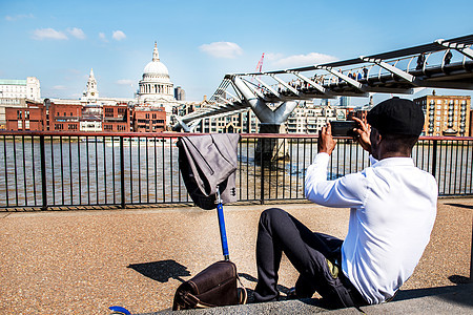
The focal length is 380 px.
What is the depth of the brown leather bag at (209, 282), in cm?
197.7
